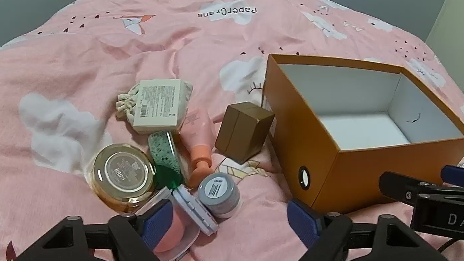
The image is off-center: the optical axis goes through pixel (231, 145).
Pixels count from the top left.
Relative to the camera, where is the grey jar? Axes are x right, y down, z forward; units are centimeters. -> [-0.9, 5.0, 24.9]
